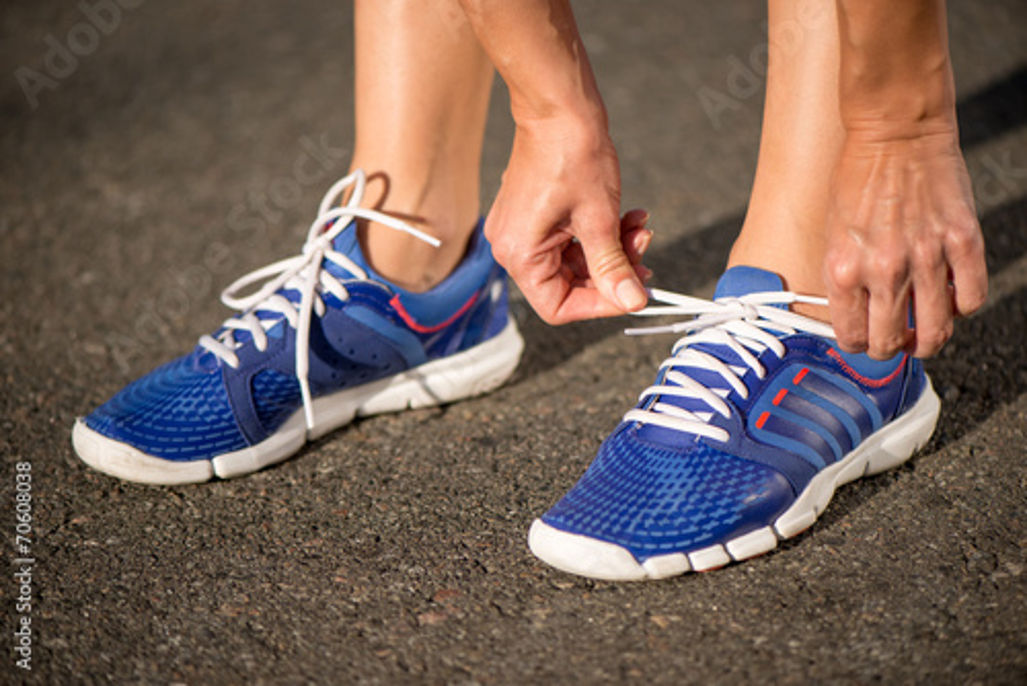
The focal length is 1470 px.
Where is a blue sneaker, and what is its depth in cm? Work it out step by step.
Position in the image: (307, 358)
Edge pixels: (81, 456), (504, 276)
Apparent size = √((504 − 81)² + (456 − 276)²) = 460 px
True size ≈ 24.3 cm
Depth = focal length × true size / apparent size = 1470 × 24.3 / 460 = 77.7 cm
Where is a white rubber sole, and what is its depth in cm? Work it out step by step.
Position in the image: (327, 415)
Edge pixels: (89, 465), (520, 354)
Apparent size = √((520 − 89)² + (465 − 354)²) = 445 px
True size ≈ 24.7 cm
Depth = focal length × true size / apparent size = 1470 × 24.7 / 445 = 81.6 cm
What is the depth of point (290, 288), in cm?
78.4
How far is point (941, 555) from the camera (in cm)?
68.7
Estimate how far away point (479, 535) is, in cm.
72.1
